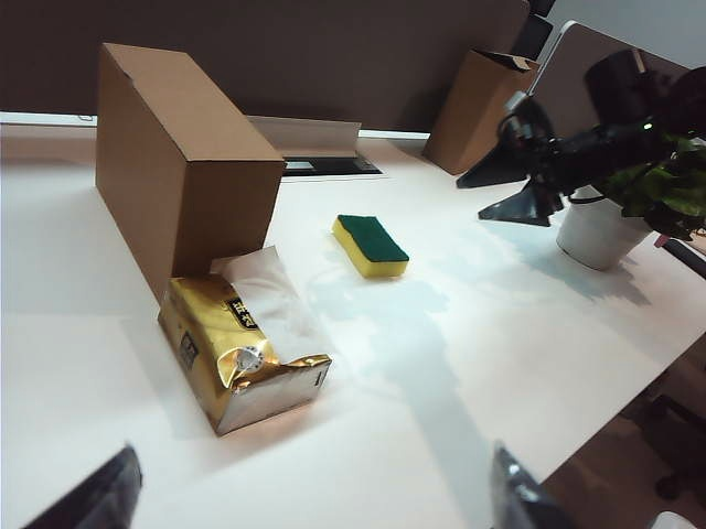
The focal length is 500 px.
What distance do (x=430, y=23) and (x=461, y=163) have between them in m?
0.29

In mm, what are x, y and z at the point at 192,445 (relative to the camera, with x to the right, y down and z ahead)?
(-134, 142, 396)

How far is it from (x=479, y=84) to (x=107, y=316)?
82.4cm

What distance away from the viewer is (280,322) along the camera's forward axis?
1.489 feet

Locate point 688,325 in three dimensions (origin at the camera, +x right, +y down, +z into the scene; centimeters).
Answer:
(59.3, 10.9, 91.4)

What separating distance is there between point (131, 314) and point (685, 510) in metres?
1.91

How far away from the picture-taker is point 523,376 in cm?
61.8

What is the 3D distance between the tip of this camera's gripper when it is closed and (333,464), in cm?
35.8

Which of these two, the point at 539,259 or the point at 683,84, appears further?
the point at 539,259

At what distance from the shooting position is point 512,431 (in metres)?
0.53

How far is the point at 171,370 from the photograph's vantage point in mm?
444

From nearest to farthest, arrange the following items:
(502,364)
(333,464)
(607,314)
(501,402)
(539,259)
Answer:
(333,464)
(501,402)
(502,364)
(607,314)
(539,259)

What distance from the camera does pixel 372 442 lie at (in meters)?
0.46

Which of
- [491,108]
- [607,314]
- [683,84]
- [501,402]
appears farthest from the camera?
[491,108]

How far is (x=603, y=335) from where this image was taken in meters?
0.77

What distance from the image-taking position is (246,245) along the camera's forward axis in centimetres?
48.8

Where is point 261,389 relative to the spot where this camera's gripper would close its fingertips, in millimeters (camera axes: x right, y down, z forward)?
(-72, 63, 312)

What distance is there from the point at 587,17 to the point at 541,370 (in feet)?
12.79

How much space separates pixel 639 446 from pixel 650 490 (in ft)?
0.62

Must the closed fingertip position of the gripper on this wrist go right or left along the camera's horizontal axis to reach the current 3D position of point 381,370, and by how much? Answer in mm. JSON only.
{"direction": "right", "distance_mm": 29}

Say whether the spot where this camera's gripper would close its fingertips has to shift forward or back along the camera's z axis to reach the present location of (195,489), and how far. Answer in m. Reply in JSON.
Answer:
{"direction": "forward", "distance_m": 0.275}

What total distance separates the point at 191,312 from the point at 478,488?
30.3cm

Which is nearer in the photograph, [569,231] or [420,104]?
[569,231]

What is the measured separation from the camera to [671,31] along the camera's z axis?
3.32 metres

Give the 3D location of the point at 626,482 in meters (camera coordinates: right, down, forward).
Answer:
(0.876, 0.720, 1.672)

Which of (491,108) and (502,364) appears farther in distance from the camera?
(491,108)

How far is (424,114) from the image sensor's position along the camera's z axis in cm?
112.4
